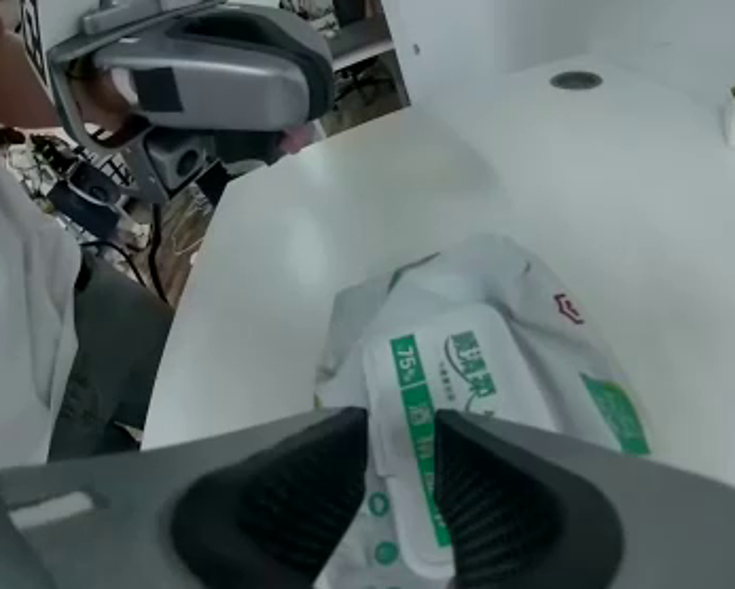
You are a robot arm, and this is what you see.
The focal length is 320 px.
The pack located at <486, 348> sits 13 centimetres from the camera.
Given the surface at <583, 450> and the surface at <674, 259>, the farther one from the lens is the surface at <674, 259>.
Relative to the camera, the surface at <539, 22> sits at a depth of 42 centimetres.
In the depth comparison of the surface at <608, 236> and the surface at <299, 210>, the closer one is the surface at <608, 236>.
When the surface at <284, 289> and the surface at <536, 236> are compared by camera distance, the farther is the surface at <284, 289>.
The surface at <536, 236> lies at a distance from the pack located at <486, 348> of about 12 centimetres.
